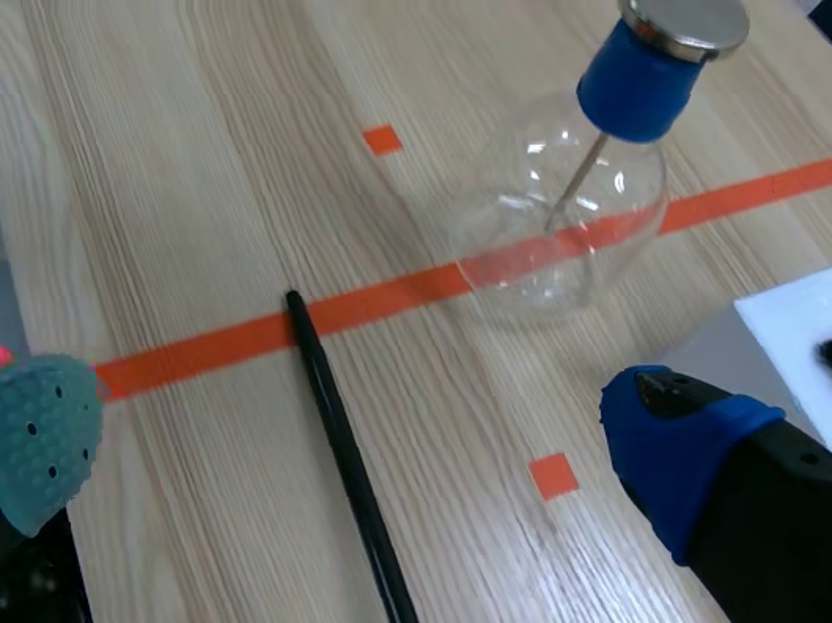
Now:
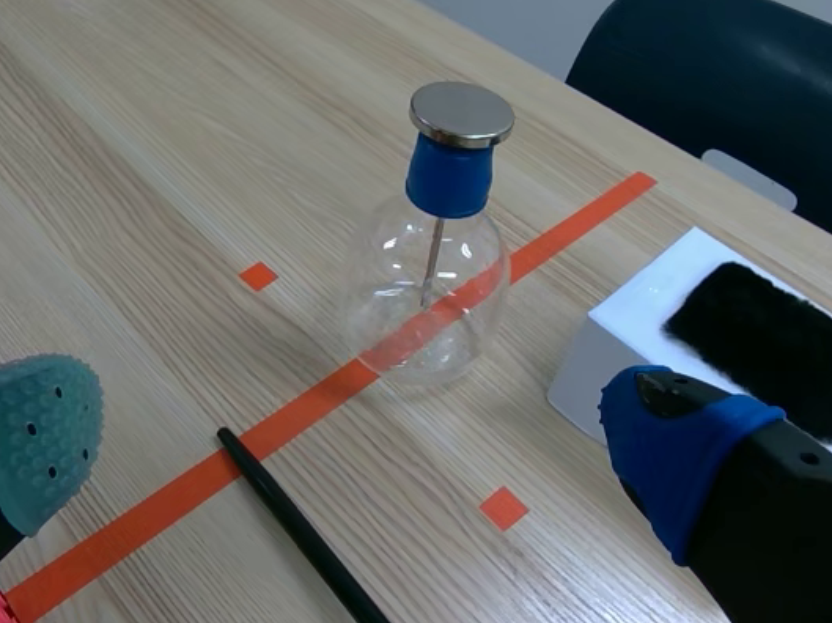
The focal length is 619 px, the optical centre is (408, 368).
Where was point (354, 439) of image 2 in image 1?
[423, 348]
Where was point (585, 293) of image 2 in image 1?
[735, 277]
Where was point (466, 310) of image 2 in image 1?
[592, 250]
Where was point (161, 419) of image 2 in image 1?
[235, 259]
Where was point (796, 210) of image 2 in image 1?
out of view
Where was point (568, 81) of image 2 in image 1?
[812, 14]
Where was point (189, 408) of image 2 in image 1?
[267, 257]
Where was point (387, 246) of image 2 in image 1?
[532, 149]
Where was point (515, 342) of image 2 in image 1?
[633, 302]
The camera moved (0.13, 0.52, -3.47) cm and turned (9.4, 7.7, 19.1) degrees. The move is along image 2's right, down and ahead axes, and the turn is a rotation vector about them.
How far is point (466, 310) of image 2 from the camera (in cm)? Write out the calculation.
Same point in image 1: (592, 250)
Lens distortion: small
Without the rotation = (592, 250) rotated by (-9.4, -7.7, -19.1) degrees = (473, 316)
Disparity in x = 473 - 466 = 7 px, too small to triangulate
Depth ≈ 32.3 cm
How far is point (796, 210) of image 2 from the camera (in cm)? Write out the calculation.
Same point in image 1: out of view, so can't triangulate
Depth ≈ 63.3 cm
